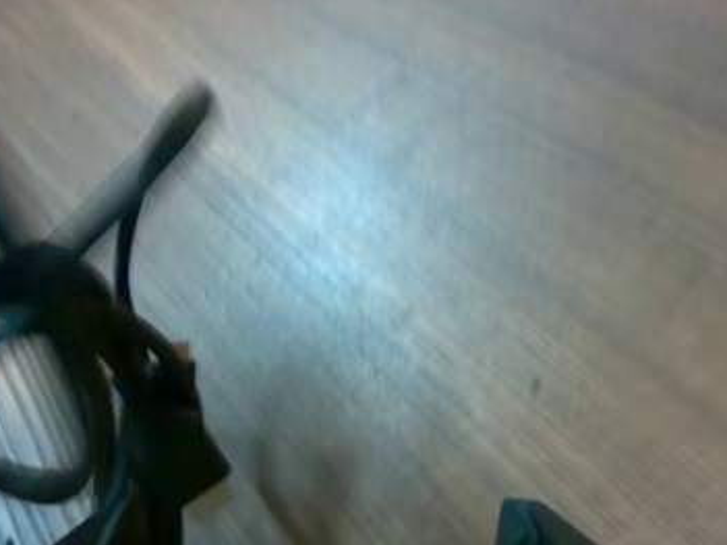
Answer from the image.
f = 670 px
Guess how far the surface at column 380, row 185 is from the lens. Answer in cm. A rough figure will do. 31
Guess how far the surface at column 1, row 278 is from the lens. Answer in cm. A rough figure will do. 14
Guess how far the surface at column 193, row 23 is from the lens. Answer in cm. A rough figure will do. 40
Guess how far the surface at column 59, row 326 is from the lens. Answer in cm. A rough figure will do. 15
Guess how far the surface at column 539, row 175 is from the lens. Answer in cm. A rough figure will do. 29
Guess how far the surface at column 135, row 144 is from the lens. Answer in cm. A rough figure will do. 36
